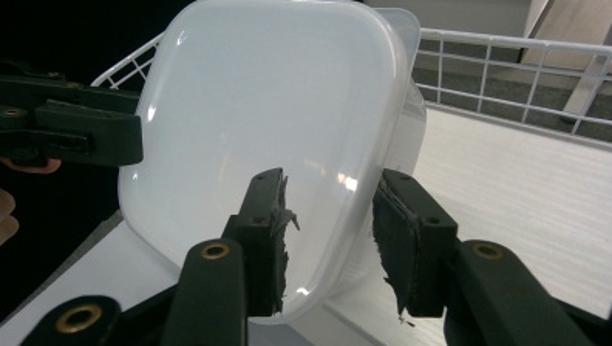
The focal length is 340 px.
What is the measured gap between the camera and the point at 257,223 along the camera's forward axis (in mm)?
75

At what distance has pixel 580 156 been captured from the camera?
0.631 ft

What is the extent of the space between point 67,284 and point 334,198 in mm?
502

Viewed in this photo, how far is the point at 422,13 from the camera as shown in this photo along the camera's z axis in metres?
1.61

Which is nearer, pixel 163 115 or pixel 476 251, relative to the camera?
pixel 476 251

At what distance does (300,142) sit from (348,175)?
4.4cm

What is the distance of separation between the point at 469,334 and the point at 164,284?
0.43 meters

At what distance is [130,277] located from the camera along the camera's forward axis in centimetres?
44.3

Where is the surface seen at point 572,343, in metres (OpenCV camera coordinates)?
(0.038, 0.024, 0.047)

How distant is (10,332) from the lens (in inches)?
16.83

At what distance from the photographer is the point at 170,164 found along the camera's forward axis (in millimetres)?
204

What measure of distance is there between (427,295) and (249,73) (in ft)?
0.48

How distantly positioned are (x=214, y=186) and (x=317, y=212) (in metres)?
0.08

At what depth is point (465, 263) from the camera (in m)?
0.07

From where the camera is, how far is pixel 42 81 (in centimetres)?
18.6

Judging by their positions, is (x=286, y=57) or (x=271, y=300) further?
(x=286, y=57)

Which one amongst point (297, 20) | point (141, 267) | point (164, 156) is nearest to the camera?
point (297, 20)

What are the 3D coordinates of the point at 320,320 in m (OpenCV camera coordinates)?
(0.015, 0.149, 0.336)

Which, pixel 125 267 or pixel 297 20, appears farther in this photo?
pixel 125 267

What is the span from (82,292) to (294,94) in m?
0.45

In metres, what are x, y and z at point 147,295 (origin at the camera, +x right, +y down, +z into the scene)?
(-0.201, 0.156, 0.419)

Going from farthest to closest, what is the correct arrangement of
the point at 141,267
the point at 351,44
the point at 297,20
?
the point at 141,267
the point at 297,20
the point at 351,44

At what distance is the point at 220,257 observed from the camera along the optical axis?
0.217 ft
